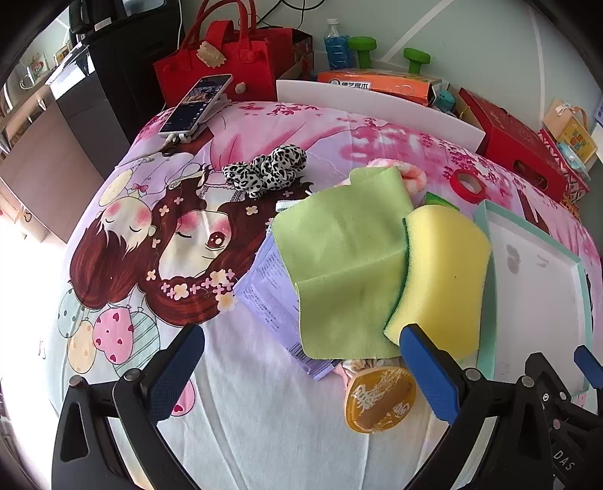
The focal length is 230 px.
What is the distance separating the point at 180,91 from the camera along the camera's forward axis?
1.212ft

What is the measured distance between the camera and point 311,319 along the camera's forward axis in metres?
0.137

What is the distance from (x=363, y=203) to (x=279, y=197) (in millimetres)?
105

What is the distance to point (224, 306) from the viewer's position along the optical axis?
0.187 meters

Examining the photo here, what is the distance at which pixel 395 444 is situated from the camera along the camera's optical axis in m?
0.131

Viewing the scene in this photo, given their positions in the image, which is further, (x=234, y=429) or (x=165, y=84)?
(x=165, y=84)

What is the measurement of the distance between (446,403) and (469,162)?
15.05 inches

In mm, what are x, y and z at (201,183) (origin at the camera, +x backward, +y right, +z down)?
(-251, -119, -92)

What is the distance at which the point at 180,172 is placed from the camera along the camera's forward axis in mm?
254

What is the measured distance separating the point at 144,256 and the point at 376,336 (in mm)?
233

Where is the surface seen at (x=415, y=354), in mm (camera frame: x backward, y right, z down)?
(-89, 52, 42)

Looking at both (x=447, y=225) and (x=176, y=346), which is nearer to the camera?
(x=176, y=346)

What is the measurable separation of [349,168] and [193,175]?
7.59 inches

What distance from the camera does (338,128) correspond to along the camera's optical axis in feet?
0.984

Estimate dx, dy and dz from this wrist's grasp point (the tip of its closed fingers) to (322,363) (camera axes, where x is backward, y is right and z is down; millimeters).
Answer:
(-25, 16, 40)

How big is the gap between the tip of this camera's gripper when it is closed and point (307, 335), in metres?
0.018

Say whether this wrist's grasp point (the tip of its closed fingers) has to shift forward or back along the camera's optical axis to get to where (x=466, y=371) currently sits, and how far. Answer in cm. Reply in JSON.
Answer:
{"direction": "back", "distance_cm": 6.7}

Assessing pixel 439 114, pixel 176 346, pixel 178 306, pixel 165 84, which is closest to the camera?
pixel 176 346

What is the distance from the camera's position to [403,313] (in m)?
0.127

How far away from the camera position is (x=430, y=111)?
0.296 metres

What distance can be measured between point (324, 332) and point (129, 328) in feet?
0.616

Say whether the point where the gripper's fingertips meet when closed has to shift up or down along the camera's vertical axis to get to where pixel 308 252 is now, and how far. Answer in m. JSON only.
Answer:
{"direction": "up", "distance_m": 0.040}

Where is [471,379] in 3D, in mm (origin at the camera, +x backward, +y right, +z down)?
(-58, 62, 43)

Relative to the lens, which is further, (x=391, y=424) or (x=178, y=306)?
(x=178, y=306)

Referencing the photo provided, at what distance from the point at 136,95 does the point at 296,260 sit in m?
0.574

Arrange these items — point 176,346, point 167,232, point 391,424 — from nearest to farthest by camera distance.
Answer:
point 176,346, point 391,424, point 167,232

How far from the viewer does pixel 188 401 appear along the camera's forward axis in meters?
0.150
